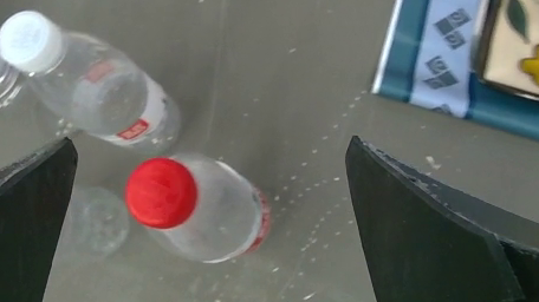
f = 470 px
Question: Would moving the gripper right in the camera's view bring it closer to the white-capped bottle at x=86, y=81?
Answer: No

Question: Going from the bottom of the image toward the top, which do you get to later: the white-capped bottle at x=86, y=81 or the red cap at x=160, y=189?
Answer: The white-capped bottle

